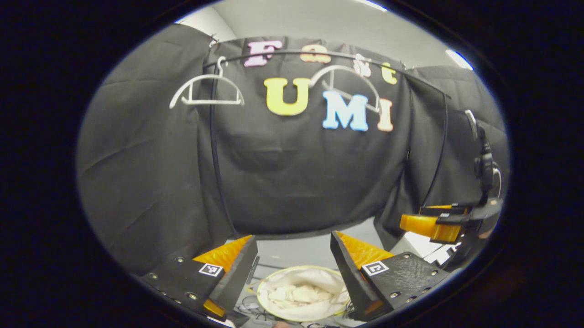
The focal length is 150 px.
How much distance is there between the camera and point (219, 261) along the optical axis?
7.8 centimetres
